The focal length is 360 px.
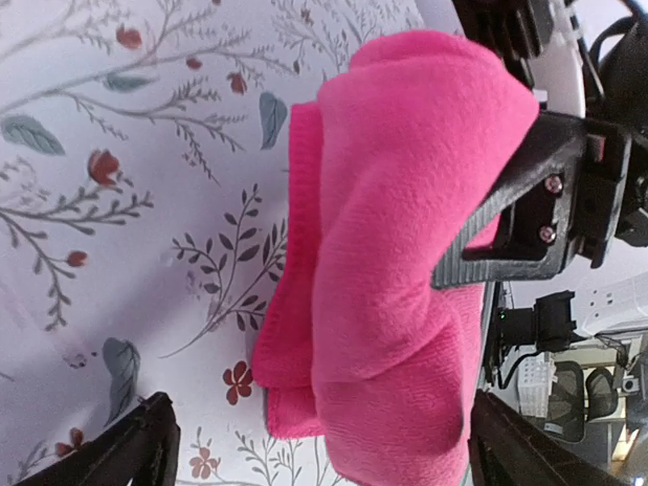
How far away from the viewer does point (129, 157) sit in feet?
0.347

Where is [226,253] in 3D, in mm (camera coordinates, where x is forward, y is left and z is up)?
(136, 38, -4)

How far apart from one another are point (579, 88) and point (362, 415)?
0.508 ft

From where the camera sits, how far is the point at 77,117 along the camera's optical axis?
0.091m

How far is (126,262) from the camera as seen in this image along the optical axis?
0.102 m

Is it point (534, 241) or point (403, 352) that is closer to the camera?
point (403, 352)

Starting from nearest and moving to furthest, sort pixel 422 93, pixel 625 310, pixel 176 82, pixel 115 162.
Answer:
pixel 422 93 → pixel 115 162 → pixel 176 82 → pixel 625 310

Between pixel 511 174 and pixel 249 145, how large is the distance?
0.108 metres

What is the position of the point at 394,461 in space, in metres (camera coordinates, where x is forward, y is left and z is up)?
(0.095, -0.022, -0.068)

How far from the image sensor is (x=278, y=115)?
0.170 metres

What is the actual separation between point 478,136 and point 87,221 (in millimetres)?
112

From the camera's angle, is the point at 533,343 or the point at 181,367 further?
the point at 533,343

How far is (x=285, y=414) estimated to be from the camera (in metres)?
0.139

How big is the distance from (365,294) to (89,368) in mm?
84

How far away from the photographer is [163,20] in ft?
0.385

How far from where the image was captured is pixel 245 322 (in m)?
0.139

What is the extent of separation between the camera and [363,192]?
85 millimetres

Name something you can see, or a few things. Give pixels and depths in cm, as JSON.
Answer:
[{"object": "pink towel", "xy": [399, 220], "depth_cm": 8.0}]
